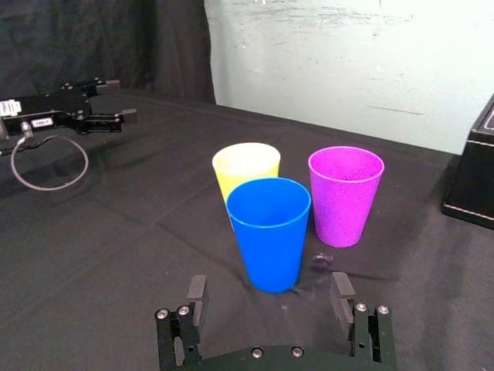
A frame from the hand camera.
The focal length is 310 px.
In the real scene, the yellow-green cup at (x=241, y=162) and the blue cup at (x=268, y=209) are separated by 70 mm, point to point.
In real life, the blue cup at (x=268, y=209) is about 93 mm long.
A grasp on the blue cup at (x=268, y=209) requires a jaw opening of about 54 mm.
